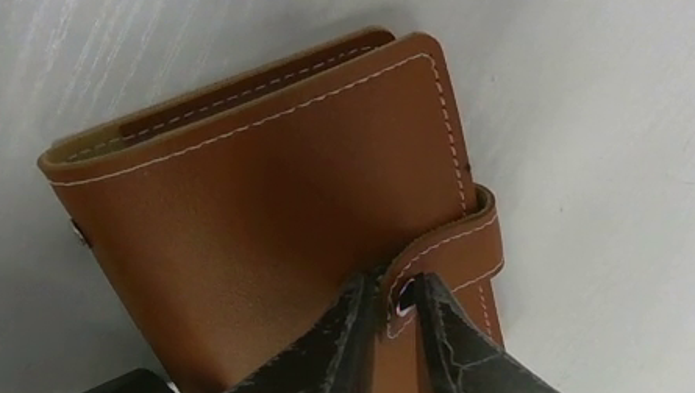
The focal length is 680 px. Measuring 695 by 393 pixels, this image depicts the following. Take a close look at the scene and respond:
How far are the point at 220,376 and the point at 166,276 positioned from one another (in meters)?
0.029

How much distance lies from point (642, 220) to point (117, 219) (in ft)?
0.460

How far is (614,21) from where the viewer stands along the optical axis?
0.155 m

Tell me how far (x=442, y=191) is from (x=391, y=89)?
27 millimetres

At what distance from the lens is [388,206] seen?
0.145 m

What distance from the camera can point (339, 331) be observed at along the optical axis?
0.106 meters

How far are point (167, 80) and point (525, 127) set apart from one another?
3.27 inches

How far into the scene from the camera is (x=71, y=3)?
123 mm

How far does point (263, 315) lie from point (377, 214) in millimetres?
33

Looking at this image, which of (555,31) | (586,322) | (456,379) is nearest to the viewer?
(456,379)

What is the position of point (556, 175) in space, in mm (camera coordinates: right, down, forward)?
(54, -5, 171)

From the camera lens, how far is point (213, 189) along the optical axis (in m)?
0.131

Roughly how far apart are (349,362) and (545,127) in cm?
9.3

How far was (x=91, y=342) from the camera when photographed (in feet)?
0.514

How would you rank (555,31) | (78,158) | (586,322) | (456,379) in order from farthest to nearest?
(586,322), (555,31), (78,158), (456,379)

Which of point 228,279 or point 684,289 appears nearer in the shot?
point 228,279

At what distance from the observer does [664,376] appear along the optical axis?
0.227 m

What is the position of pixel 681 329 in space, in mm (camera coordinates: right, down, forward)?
(112, 45, 217)

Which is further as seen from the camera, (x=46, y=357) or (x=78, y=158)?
(x=46, y=357)

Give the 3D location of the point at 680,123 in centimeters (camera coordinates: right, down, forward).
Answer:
(8.9, -1.9, 17.5)

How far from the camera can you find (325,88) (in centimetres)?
13.0

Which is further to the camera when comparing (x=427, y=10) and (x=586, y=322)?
(x=586, y=322)

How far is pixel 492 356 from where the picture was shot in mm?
93
